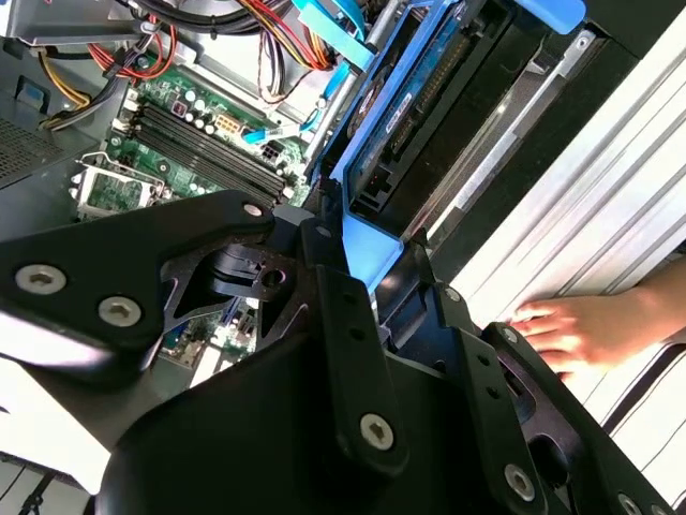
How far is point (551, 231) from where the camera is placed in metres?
0.406

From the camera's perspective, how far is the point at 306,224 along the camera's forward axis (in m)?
0.118

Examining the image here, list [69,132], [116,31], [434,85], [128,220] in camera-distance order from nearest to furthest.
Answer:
1. [128,220]
2. [434,85]
3. [116,31]
4. [69,132]

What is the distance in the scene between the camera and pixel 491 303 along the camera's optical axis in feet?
1.472

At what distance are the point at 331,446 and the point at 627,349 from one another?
452 millimetres

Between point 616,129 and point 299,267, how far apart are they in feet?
1.217

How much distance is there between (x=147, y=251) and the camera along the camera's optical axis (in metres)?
0.079

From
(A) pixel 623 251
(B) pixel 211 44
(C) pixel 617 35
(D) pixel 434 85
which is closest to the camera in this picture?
(D) pixel 434 85

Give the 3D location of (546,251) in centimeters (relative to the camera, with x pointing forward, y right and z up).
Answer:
(41.6, 20.2, 0.4)

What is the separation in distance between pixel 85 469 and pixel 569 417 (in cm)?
9.6

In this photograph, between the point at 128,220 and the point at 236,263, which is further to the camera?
the point at 236,263

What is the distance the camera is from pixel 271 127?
1.169 ft

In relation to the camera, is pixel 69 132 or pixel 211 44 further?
pixel 69 132

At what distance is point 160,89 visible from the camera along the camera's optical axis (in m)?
0.340

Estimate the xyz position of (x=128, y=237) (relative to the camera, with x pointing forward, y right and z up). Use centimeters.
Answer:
(8.0, -4.0, 0.3)

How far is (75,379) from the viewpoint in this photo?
0.062 meters

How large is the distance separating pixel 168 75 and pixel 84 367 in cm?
33.2

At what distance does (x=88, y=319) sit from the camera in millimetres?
62

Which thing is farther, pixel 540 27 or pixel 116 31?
pixel 116 31

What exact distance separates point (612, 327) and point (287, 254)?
419mm

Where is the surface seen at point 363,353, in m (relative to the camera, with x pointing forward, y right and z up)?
(0.078, 0.004, -0.018)

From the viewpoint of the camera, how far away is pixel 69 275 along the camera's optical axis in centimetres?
6.7

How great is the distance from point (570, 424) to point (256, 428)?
7.3 cm
